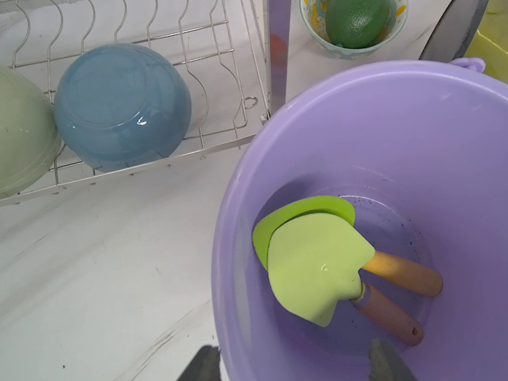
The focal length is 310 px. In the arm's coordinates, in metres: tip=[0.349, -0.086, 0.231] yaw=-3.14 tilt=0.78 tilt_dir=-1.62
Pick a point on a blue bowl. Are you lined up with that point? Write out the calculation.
Blue bowl: pixel (123, 101)
Where the gripper would land if lowered vertically: (272, 307)
Offset right in the image ≈ -0.124 m
Offset up in the image ≈ 0.152 m
Image right, in the arm's axes = (cos(yaw), sin(yaw)) = (cos(-3.14), sin(-3.14)) = (-1.000, -0.002)
Image up, in the arm's axes = (-sin(yaw), cos(yaw)) = (0.002, -1.000)
Move = offset right × image right + offset up × image up = -0.124 × (-1.000, -0.002) + 0.152 × (0.002, -1.000) = (0.124, -0.152) m
Target = tip + move = (0.349, -0.086) + (0.124, -0.152) = (0.473, -0.238) m
Distance to move = √(0.124² + (-0.152)²) = 0.196 m
Lined up (within 0.02 m)? 0.196 ≥ 0.02, so no
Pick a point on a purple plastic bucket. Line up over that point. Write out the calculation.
Purple plastic bucket: pixel (478, 191)
Where the gripper would land if lowered vertically: (272, 307)
Offset right in the image ≈ 0.139 m
Offset up in the image ≈ 0.078 m
Image right, in the arm's axes = (cos(yaw), sin(yaw)) = (cos(-3.14), sin(-3.14)) = (-1.000, -0.002)
Image up, in the arm's axes = (-sin(yaw), cos(yaw)) = (0.002, -1.000)
Move = offset right × image right + offset up × image up = 0.139 × (-1.000, -0.002) + 0.078 × (0.002, -1.000) = (-0.139, -0.078) m
Target = tip + move = (0.349, -0.086) + (-0.139, -0.078) = (0.210, -0.164) m
Distance to move = √((-0.139)² + (-0.078)²) = 0.159 m
Lined up before moving (within 0.02 m)? 0.159 ≥ 0.02, so no
